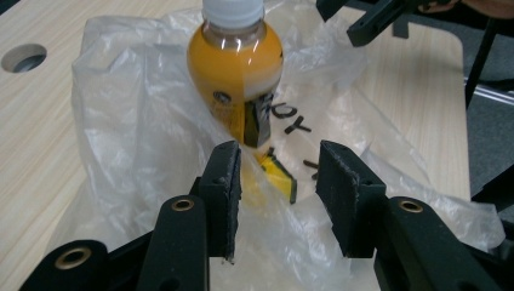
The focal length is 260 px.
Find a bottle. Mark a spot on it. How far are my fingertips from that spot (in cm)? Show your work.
Where the fingertips would meet: pixel (279, 163), depth ≈ 11.4 cm
Bottle: pixel (234, 50), depth ≈ 13.8 cm
Forward = object depth − fingertip depth = 13.8 − 11.4 = 2.4 cm
Right of the fingertips ≈ -2.1 cm
Down from the fingertips ≈ -5.8 cm
Straight-line distance = √(forward² + right² + down²) = √(2.4² + (-2.1)² + (-5.8)²) = 6.6 cm
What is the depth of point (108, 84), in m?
0.163
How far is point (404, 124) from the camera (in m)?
0.290
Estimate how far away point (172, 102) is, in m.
0.152
